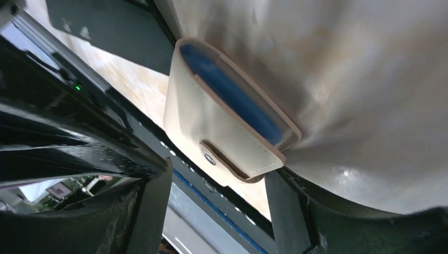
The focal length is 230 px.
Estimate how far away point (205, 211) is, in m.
0.362
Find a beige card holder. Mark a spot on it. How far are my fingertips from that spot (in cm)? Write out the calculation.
Where the fingertips would meet: at (218, 160), depth: about 14.9 cm
Beige card holder: at (220, 142), depth: about 12.4 cm
Ahead = object depth - fingertip depth = 12.4 - 14.9 = -2.5 cm
Right of the fingertips: about 0.2 cm
Down from the fingertips: about -1.3 cm
Straight-line distance = sqrt(ahead^2 + right^2 + down^2) = sqrt((-2.5)^2 + 0.2^2 + (-1.3)^2) = 2.8 cm
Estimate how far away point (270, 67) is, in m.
0.100
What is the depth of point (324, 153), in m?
0.111
